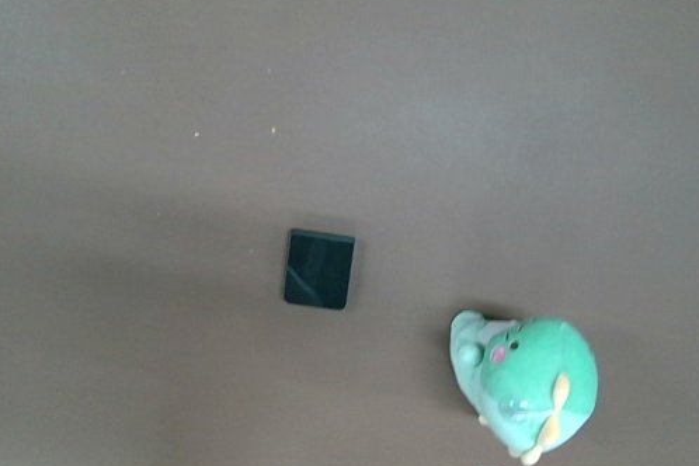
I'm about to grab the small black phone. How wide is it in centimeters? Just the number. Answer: 7.5
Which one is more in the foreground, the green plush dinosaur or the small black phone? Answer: green plush dinosaur
